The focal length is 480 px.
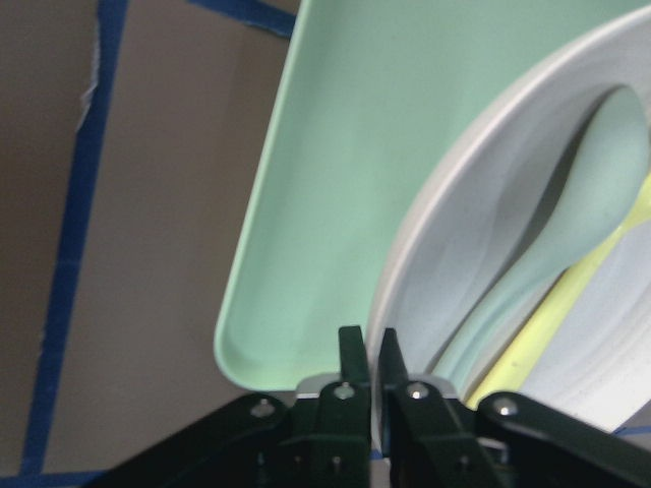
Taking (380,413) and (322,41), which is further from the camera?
(322,41)

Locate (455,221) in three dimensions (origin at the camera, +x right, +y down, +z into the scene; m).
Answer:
(0.040, -0.007, 0.156)

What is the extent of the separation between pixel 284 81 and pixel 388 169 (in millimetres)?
71

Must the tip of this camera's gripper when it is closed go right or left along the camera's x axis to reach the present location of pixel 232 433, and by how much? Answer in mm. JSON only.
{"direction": "left", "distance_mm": 32}

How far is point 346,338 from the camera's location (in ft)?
0.480

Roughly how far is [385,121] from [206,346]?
0.477 ft

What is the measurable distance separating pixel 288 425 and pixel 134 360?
0.505ft

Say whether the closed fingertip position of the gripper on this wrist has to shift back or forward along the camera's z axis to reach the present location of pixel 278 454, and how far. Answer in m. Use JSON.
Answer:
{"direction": "back", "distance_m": 0.056}

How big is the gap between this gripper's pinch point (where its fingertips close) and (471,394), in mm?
72

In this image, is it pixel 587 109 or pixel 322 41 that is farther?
pixel 322 41

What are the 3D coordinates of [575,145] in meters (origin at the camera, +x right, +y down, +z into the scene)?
(0.080, -0.032, 0.158)

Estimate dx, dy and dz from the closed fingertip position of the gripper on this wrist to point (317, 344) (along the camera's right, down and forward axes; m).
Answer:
(-0.020, 0.019, 0.112)

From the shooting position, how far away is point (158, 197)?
0.207m

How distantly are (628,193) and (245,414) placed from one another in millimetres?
144

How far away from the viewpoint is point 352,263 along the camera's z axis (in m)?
0.260

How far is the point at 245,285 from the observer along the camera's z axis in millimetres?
239

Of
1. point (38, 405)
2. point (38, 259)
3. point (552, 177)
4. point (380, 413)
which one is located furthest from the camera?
point (38, 405)

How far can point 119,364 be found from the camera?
0.231 meters

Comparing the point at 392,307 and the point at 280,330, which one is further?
the point at 280,330

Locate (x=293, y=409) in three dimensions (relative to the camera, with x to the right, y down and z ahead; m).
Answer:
(-0.009, 0.039, 0.110)

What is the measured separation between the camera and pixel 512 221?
0.548 feet

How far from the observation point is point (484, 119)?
0.135 metres

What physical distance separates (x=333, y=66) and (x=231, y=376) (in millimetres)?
158

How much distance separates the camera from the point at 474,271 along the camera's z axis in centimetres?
17.2

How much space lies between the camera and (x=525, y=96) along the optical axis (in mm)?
132

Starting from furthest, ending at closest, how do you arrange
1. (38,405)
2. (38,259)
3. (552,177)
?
(38,405) → (38,259) → (552,177)

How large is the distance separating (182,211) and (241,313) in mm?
62
